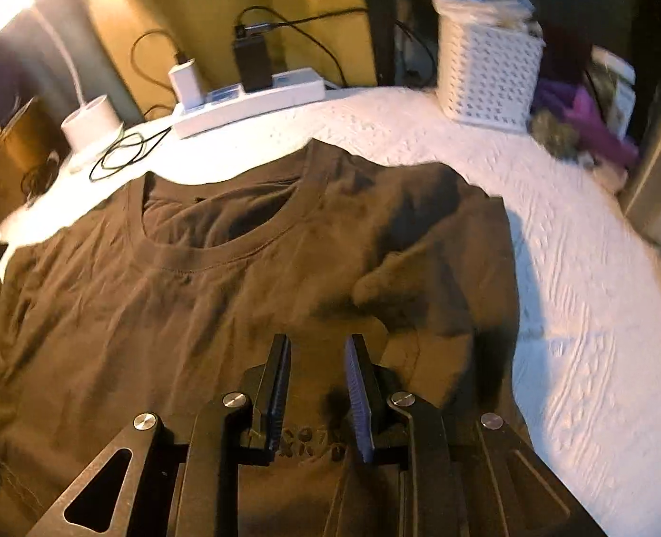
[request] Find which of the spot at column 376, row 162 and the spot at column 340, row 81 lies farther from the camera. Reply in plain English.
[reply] The spot at column 340, row 81 is further away.
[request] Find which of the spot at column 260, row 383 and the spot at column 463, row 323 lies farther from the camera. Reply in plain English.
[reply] The spot at column 463, row 323 is further away.
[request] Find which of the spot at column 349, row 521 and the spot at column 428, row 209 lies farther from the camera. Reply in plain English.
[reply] The spot at column 428, row 209 is further away.
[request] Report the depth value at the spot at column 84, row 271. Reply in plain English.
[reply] It's about 18.4 centimetres away.
